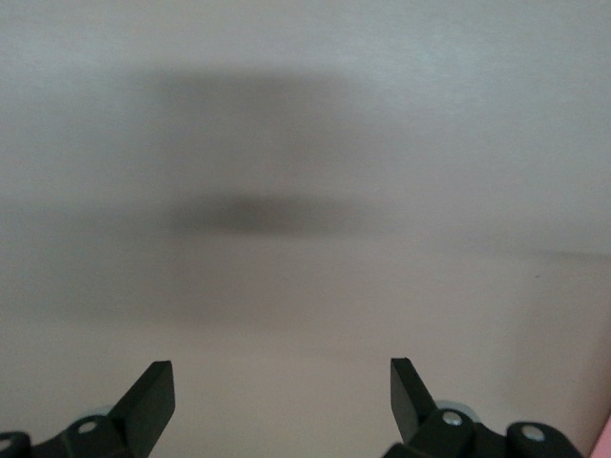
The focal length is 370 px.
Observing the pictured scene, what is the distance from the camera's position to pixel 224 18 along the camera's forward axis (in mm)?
284

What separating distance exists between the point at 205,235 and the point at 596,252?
36.1 centimetres

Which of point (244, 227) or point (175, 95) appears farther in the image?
point (244, 227)

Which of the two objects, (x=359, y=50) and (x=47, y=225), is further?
(x=47, y=225)

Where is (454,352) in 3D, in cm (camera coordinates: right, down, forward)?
(15.3, 12.7, 38.2)

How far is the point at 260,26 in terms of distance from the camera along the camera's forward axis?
285 mm

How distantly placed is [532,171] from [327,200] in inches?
6.90

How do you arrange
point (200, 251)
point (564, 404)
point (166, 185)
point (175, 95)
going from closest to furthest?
1. point (175, 95)
2. point (166, 185)
3. point (200, 251)
4. point (564, 404)

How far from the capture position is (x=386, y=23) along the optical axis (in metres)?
0.278

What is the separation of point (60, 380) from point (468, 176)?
1.634 ft

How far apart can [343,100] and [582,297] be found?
0.963 feet

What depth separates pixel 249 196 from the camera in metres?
0.335

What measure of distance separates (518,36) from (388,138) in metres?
0.120

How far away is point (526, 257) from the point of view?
33.9cm

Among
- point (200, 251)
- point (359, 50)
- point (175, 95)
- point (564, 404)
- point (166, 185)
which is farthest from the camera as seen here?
point (564, 404)

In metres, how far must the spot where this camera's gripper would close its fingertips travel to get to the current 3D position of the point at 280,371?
0.261

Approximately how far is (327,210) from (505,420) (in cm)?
31.8

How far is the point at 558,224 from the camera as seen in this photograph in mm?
326

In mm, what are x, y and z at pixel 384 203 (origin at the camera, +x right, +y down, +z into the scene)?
(68, -24, 330)

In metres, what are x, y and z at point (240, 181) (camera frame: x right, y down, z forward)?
(-0.061, -0.044, 0.331)

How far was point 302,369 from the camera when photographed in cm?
40.3

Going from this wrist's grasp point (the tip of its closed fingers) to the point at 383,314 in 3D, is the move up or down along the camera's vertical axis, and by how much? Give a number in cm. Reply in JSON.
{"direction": "down", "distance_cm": 2.5}

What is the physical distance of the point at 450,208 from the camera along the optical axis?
32.8 centimetres

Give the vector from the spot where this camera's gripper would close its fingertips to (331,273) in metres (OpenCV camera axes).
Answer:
(0.034, -0.018, 0.195)

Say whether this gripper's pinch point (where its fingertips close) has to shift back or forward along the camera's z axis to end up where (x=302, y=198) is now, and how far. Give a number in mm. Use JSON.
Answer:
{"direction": "forward", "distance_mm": 169}

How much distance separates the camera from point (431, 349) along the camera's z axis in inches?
15.09
